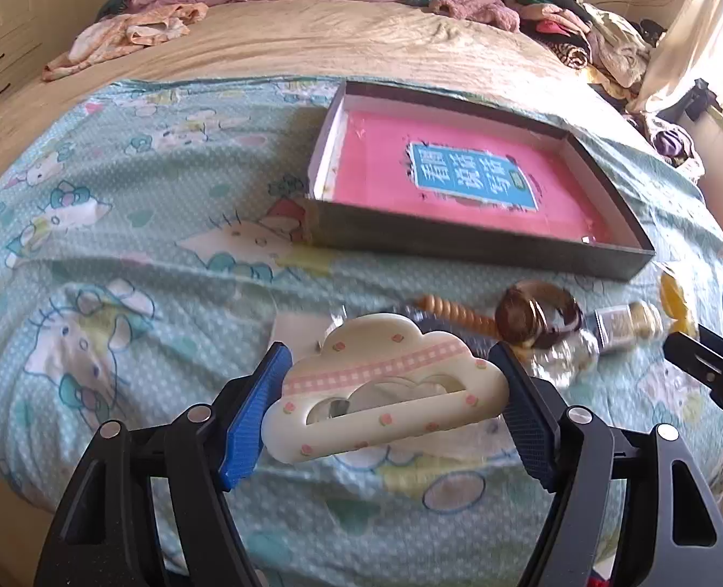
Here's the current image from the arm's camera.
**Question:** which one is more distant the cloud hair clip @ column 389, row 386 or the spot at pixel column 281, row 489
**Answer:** The spot at pixel column 281, row 489.

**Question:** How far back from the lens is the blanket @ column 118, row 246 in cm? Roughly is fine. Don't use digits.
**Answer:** Nineteen centimetres.

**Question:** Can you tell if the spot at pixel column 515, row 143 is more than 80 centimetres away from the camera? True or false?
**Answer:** False.

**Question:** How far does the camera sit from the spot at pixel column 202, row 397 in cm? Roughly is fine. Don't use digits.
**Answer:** Sixteen centimetres.

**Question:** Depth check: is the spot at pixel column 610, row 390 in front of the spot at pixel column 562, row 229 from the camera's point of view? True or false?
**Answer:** True.

